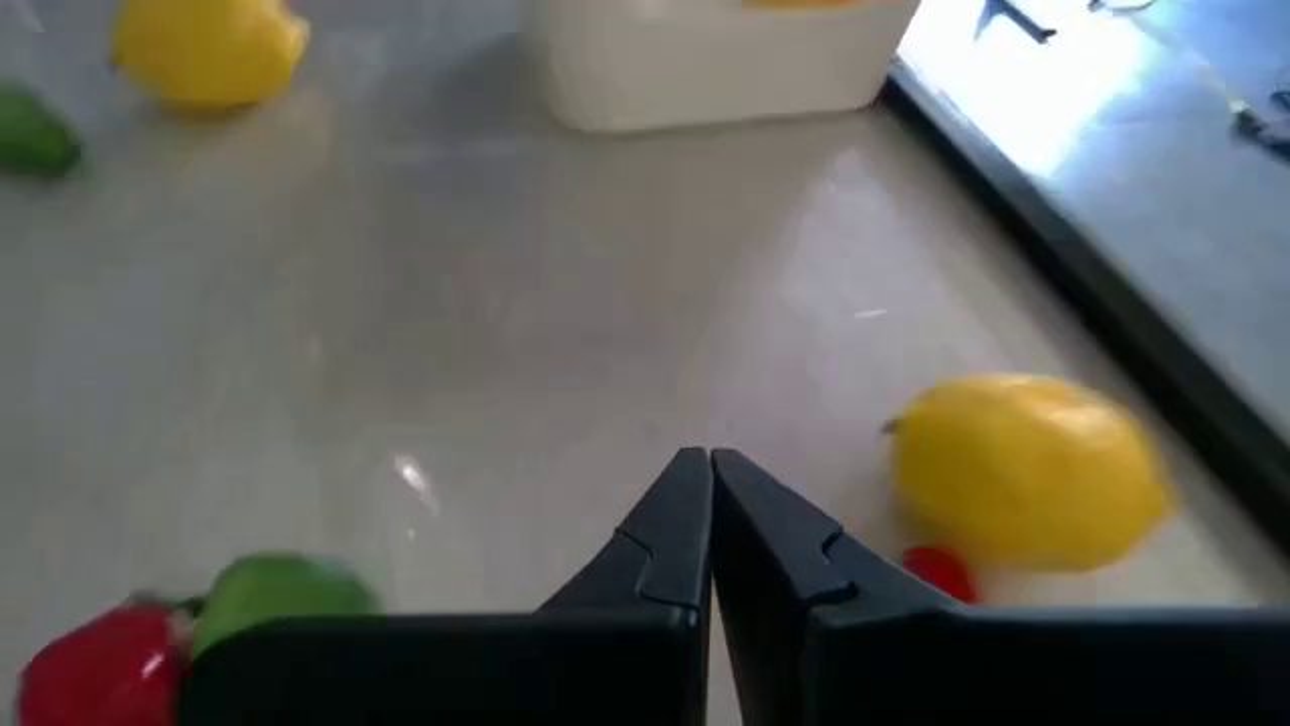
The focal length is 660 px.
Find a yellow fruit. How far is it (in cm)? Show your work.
Pixel: (1033, 491)
Edges: (1032, 378), (1032, 567)
Apparent size = 567 - 378 = 189 px
True size: about 5.1 cm
Depth = focal length * true size / apparent size = 660 * 5.1 / 189 = 17.8 cm
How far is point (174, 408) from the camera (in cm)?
19.8
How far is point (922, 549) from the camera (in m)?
0.178
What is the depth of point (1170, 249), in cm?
173.8
